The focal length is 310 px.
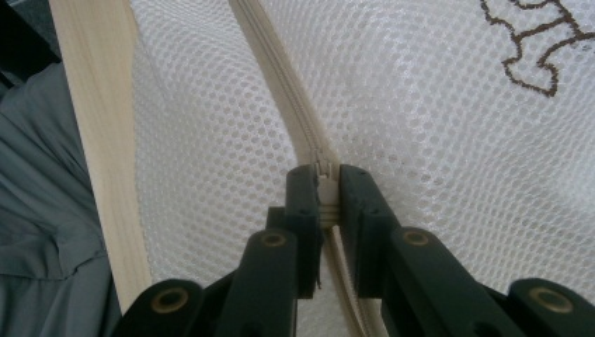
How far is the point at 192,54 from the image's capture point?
5.29 inches

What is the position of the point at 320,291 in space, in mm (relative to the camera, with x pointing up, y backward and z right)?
(-38, -93, 7)

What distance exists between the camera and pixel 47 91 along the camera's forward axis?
0.789ft

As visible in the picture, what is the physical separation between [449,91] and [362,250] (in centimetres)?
7.3

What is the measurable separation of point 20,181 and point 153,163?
0.154 m

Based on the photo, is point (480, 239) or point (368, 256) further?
point (480, 239)

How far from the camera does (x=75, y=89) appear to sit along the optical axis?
0.175 m

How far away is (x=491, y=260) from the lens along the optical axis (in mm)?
110

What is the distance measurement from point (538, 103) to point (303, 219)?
0.096m

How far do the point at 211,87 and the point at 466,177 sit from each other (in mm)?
106

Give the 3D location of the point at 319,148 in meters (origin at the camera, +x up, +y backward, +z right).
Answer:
(0.007, -0.104, 0.008)

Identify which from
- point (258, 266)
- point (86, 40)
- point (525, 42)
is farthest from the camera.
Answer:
point (86, 40)

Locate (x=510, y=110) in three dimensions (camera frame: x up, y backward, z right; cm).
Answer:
(2.1, -10.8, 7.6)

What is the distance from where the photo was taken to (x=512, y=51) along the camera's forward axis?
0.341 ft

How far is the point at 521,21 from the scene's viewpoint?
0.339ft

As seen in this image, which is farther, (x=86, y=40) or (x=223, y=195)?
(x=86, y=40)

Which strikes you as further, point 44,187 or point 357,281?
point 44,187

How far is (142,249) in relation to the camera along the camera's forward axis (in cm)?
15.1

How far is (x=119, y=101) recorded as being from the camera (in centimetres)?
17.1

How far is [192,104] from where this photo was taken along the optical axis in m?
0.122

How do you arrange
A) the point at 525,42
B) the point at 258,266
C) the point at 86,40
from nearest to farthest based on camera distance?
the point at 258,266, the point at 525,42, the point at 86,40

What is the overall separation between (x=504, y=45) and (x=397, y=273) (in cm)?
9.1
